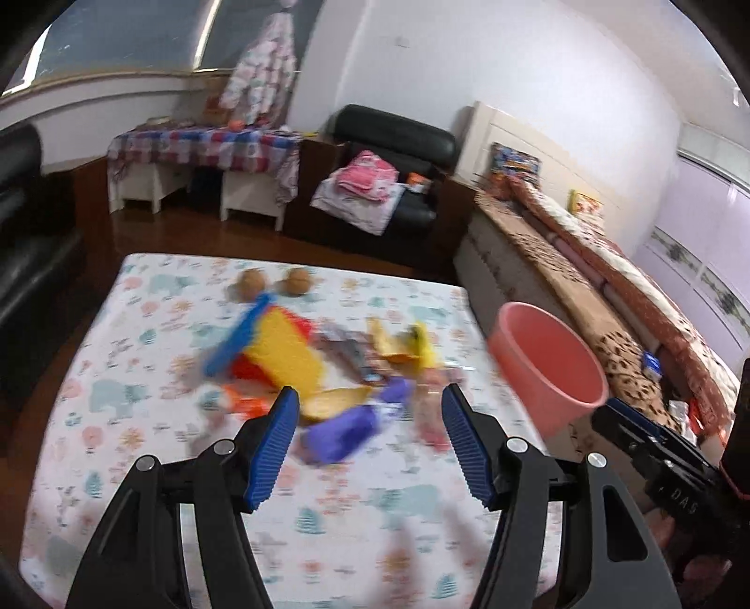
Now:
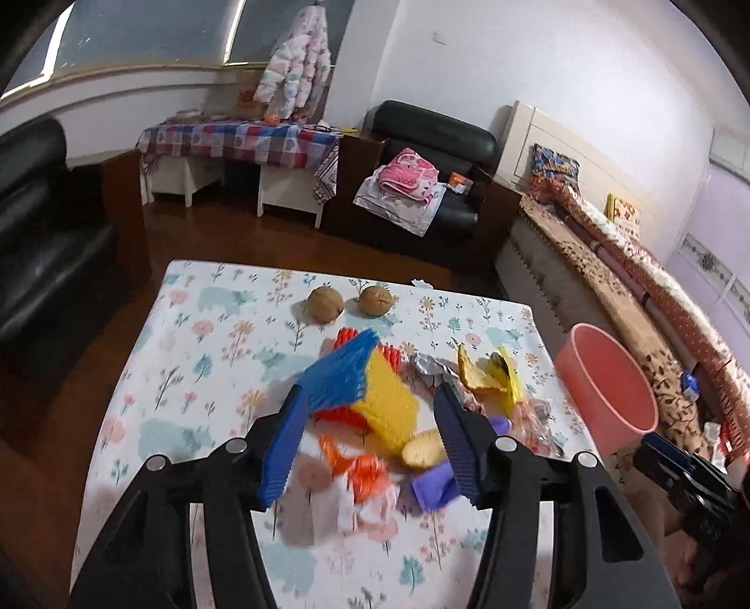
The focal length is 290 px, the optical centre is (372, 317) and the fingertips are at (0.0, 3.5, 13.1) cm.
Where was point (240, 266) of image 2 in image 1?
[186, 256]
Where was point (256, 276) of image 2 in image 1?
[198, 264]
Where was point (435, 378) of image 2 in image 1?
[342, 345]
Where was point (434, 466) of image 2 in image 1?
[330, 419]
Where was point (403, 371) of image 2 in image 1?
[317, 340]
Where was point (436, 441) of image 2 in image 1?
[338, 398]
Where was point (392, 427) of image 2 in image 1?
[292, 382]
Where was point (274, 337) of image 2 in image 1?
[206, 313]
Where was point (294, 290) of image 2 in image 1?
[229, 274]
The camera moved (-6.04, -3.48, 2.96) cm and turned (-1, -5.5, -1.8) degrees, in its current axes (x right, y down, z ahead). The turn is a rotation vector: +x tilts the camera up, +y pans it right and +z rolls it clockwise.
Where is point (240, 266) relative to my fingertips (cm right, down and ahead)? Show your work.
In image 1: (186, 256)
Lens distortion: too large to triangulate
Estimated depth: about 32.3 cm
Right of the camera: about -16.0 cm
Down from the camera: about -6.2 cm
Offset = (right, down, depth) - fingertips = (-16.0, -6.2, 32.3) - (0.0, 3.5, 13.1) = (-16.0, -9.7, 19.2) cm
Is that point where the fingertips would close? no
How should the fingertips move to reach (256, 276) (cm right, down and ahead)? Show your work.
In image 1: (198, 264)
Lens distortion: too large to triangulate
Estimated depth: about 32.0 cm
Right of the camera: about -13.7 cm
Down from the camera: about -4.9 cm
Offset = (right, down, depth) - fingertips = (-13.7, -4.9, 32.0) - (0.0, 3.5, 13.1) = (-13.7, -8.4, 18.9) cm
Is that point where the fingertips would close? no
